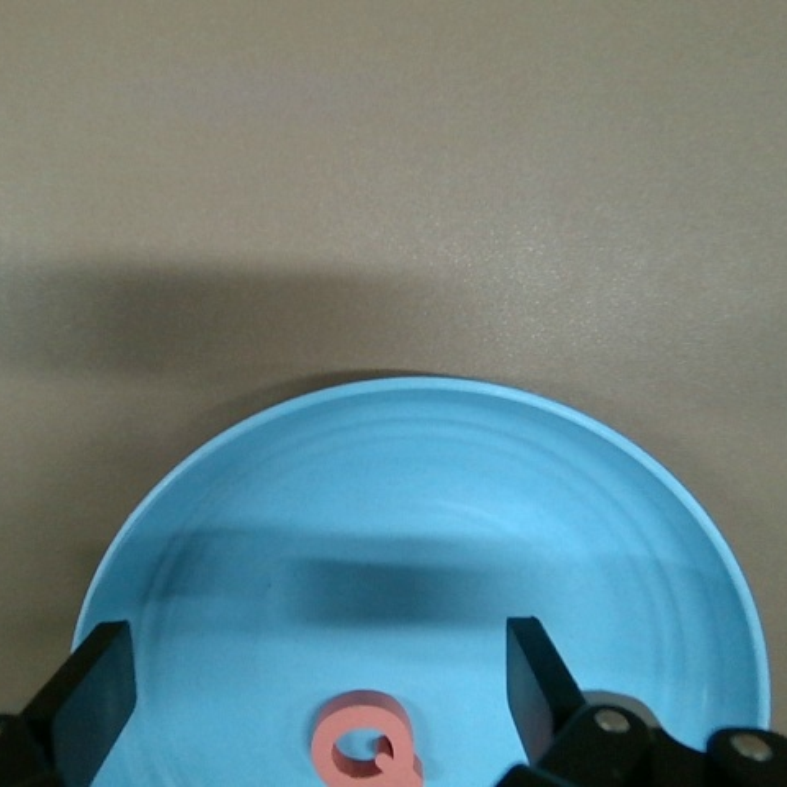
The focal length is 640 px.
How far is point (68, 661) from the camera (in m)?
0.127
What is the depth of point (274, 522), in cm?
19.3
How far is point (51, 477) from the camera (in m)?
0.196
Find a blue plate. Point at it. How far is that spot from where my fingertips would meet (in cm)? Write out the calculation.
Where the fingertips would meet: pixel (320, 627), depth: about 16.4 cm
Blue plate: pixel (489, 492), depth: about 19.1 cm
Forward = object depth - fingertip depth = 19.1 - 16.4 = 2.7 cm
Right of the fingertips: about 4.9 cm
Down from the fingertips: about -3.1 cm
Straight-line distance = sqrt(forward^2 + right^2 + down^2) = sqrt(2.7^2 + 4.9^2 + (-3.1)^2) = 6.4 cm
